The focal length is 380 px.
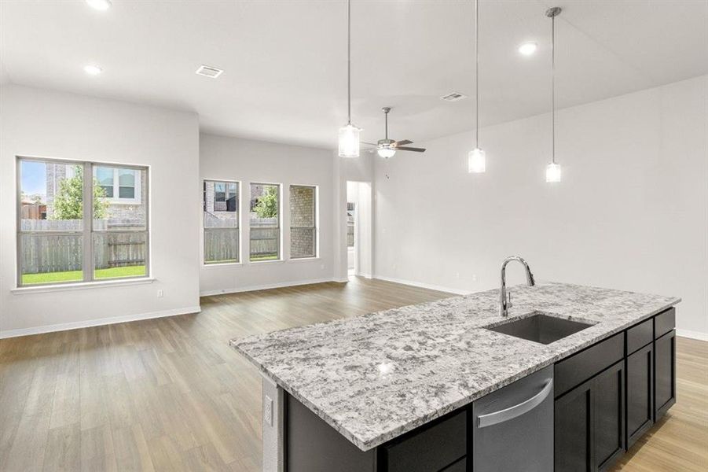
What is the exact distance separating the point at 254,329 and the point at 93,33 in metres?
3.60

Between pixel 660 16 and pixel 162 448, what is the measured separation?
4927 millimetres

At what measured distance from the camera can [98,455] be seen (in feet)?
7.59

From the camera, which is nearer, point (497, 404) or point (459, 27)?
point (497, 404)

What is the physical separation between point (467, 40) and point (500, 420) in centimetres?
335

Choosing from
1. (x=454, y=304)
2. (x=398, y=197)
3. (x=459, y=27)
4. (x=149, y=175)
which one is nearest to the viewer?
(x=454, y=304)

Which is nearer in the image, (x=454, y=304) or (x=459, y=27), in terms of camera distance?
(x=454, y=304)

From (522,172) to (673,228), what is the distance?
7.20ft

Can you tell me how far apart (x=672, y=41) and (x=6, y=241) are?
7526mm

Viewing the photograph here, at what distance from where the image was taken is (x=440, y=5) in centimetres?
297

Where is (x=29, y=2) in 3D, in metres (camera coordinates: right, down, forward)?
(-2.49, -1.79, 2.90)

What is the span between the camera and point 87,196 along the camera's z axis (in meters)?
5.21

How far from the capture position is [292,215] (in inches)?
332

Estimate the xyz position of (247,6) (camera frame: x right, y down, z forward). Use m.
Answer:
(-0.84, -1.80, 2.96)

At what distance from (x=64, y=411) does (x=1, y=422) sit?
0.36 meters

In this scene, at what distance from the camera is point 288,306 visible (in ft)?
20.9

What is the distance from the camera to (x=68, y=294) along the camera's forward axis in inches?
196

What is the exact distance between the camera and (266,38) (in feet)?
11.4

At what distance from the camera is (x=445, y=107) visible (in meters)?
5.61

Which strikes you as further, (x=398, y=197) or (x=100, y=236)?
(x=398, y=197)

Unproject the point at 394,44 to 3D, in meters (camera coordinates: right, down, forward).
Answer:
(0.38, -1.83, 3.61)

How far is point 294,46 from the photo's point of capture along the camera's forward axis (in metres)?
3.63

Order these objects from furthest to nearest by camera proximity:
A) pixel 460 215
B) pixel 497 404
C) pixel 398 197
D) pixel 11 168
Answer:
pixel 398 197 > pixel 460 215 > pixel 11 168 > pixel 497 404
